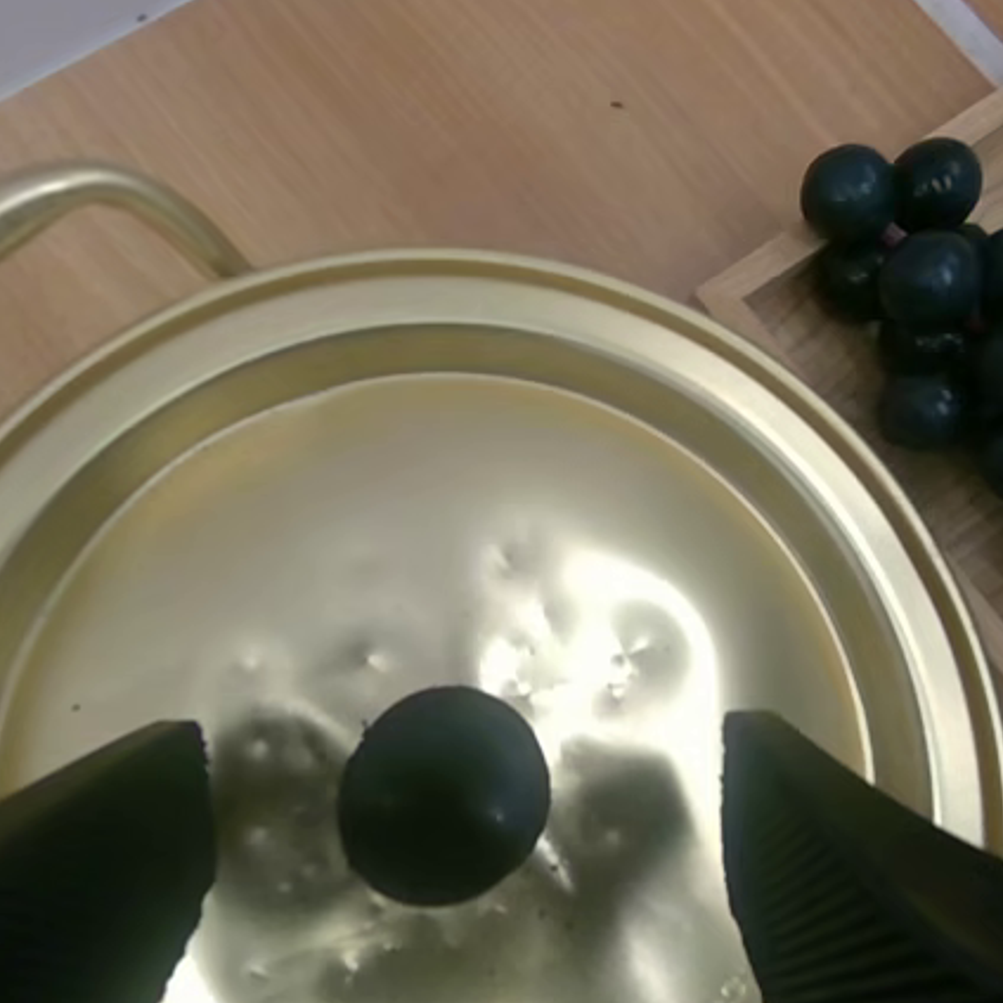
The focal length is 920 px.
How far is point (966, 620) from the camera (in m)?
0.146
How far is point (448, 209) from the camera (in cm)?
23.4
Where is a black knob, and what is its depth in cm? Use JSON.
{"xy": [441, 793], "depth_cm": 10.6}
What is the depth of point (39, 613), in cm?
13.6
